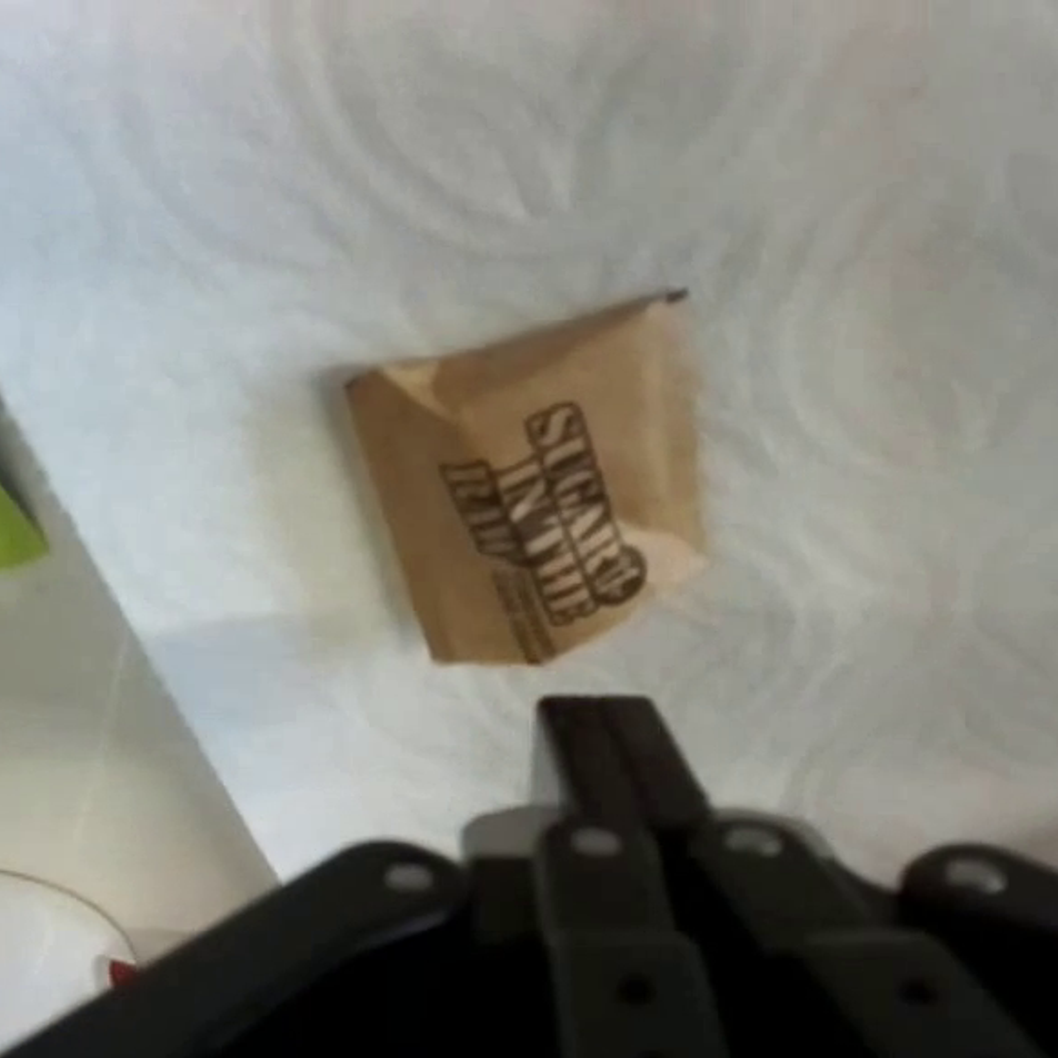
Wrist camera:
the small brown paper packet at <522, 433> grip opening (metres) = 0.044
